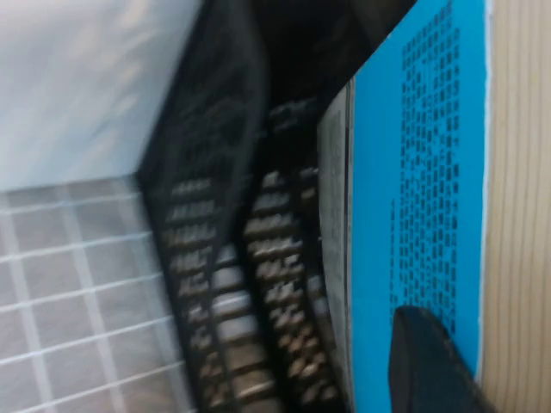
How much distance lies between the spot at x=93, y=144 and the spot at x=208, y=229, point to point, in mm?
149 mm

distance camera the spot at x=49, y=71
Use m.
0.34 m

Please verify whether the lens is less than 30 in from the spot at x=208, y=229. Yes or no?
yes

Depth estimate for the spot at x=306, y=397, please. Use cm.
44 cm

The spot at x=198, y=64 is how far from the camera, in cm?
34 cm

